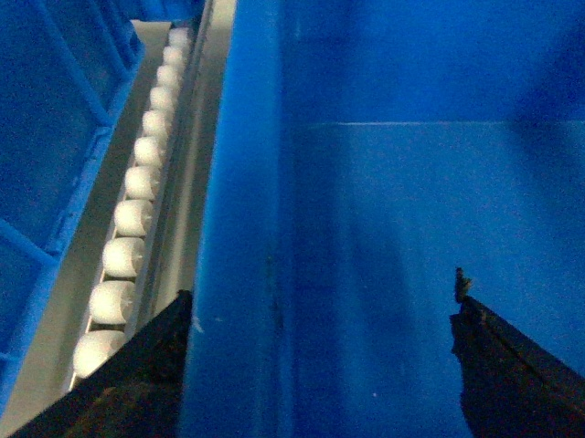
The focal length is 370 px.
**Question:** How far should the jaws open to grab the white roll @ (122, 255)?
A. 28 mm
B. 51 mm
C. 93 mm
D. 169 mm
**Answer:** A.

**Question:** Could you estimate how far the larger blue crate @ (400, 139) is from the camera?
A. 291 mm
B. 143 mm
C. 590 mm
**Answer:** A.

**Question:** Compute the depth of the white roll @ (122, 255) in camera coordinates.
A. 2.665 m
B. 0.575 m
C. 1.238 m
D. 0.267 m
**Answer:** D.

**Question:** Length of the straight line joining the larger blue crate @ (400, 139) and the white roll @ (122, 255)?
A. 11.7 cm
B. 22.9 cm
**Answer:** B.

